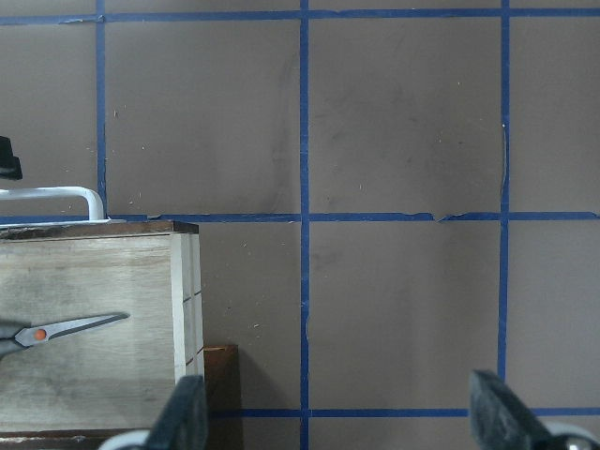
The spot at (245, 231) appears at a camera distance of 20.6 inches.
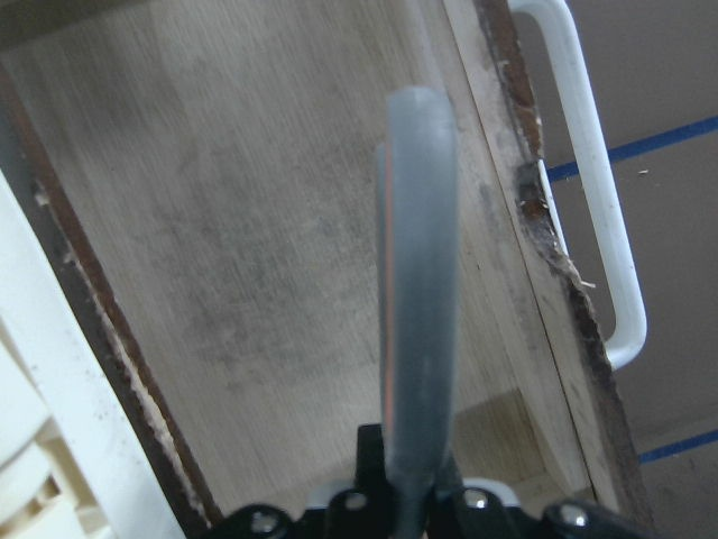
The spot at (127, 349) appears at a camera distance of 6.7 inches.
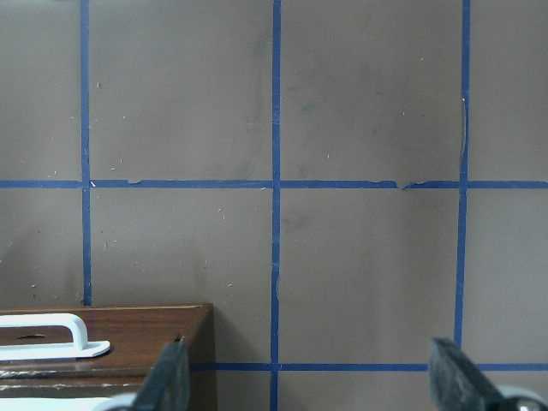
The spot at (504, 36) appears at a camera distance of 19.5 inches.
